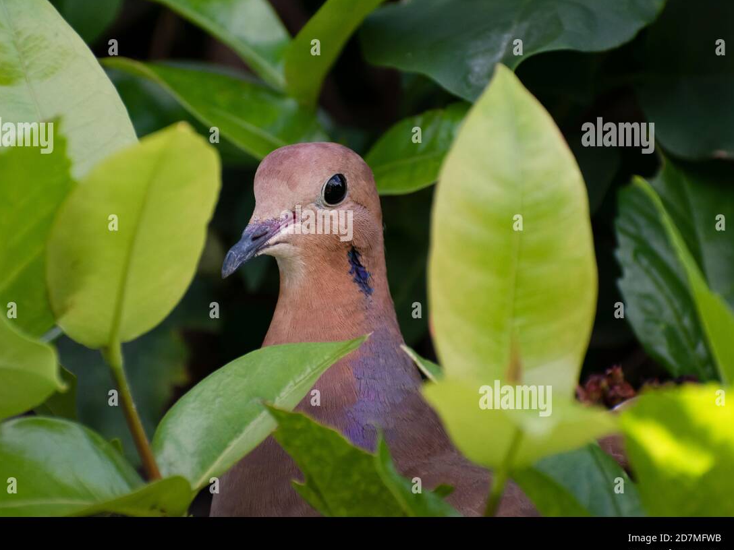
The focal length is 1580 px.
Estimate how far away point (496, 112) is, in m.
0.382
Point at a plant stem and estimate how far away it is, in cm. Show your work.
Pixel: (131, 408)
Edges: (109, 346), (153, 478)
Apparent size = sqrt((153 - 109)**2 + (478 - 346)**2) = 139 px
Physical size ~ 3.7 cm
Depth = focal length * physical size / apparent size = 1580 * 3.7 / 139 = 42.1 cm
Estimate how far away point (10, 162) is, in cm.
39.4
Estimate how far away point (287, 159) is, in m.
0.585
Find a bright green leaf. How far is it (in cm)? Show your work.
Pixel: (510, 247)
Edges: (505, 67), (518, 381)
Apparent size = sqrt((518 - 505)**2 + (381 - 67)**2) = 314 px
Physical size ~ 7.6 cm
Depth = focal length * physical size / apparent size = 1580 * 7.6 / 314 = 38.2 cm
